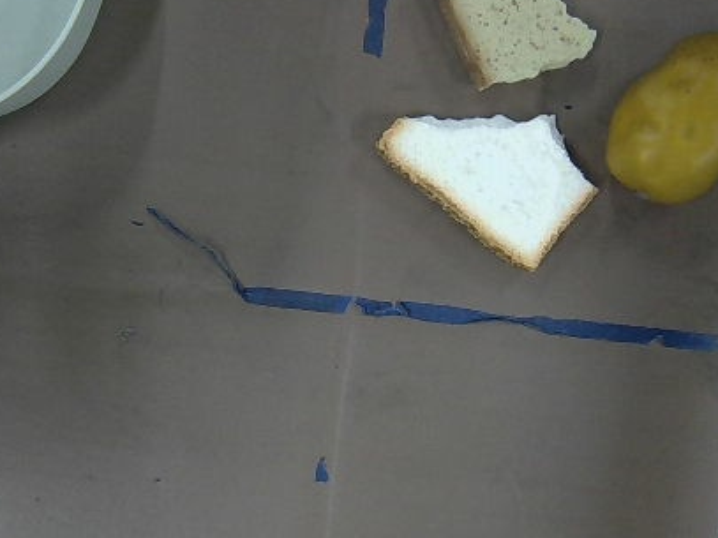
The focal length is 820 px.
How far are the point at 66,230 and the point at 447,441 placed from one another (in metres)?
0.240

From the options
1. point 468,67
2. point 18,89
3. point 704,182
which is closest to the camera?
point 18,89

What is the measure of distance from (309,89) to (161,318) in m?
0.147

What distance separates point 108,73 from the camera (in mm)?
438

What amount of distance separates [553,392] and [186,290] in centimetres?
21.3

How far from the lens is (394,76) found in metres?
0.449

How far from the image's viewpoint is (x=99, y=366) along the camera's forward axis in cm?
44.4

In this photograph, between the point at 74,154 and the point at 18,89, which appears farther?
the point at 74,154

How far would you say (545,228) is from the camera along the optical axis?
0.441 meters

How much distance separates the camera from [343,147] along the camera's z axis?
1.471 ft

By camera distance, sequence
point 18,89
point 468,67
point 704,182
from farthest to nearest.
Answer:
point 468,67 > point 704,182 > point 18,89

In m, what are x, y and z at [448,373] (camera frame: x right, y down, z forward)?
(0.050, 0.058, 0.458)

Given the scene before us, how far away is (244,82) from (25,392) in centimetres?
20.7

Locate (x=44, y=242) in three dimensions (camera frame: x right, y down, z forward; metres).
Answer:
(-0.169, -0.014, 0.439)

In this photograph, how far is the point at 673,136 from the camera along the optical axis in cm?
41.5

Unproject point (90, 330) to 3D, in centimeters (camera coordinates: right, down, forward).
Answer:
(-14.7, 3.4, 44.3)

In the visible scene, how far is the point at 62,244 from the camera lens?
440mm

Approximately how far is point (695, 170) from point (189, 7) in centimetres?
27.1

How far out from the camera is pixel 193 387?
1.470 ft

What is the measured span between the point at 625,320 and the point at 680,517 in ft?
0.396

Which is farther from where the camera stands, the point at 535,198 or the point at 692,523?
the point at 692,523

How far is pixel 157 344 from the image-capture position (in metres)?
0.446
